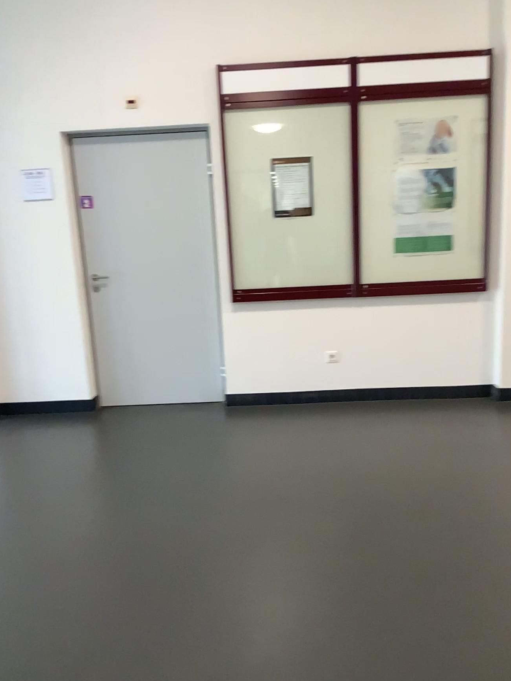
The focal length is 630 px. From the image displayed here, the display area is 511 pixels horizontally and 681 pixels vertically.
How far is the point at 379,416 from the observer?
170 inches

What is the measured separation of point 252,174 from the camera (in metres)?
4.39

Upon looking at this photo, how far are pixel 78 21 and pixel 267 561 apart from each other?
3.70 m

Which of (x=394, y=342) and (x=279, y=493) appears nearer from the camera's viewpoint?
(x=279, y=493)

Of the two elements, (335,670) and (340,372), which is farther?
(340,372)

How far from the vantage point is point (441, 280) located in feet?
14.7

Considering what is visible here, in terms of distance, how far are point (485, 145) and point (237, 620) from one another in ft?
11.5

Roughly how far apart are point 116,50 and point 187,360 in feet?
7.29

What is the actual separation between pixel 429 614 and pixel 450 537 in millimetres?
552

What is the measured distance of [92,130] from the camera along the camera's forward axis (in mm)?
4393

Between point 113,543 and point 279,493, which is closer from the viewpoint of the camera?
point 113,543

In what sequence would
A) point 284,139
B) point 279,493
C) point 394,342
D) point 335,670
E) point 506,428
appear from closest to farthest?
point 335,670 → point 279,493 → point 506,428 → point 284,139 → point 394,342

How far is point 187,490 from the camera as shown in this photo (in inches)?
130

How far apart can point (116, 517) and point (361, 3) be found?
3566 millimetres

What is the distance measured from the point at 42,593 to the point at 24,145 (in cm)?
319

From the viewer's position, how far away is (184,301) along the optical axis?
4.72m

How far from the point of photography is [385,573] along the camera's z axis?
96.5 inches

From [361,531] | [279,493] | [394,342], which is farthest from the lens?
[394,342]

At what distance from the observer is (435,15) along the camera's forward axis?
414 cm

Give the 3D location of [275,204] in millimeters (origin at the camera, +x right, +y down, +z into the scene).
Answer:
(144, -957, 4413)

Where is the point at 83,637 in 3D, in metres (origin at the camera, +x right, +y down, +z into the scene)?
(-0.59, 1.03, 2.18)

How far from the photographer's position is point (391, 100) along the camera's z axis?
4236 millimetres

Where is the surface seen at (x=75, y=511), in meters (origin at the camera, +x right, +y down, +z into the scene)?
(-0.90, 0.85, 3.14)
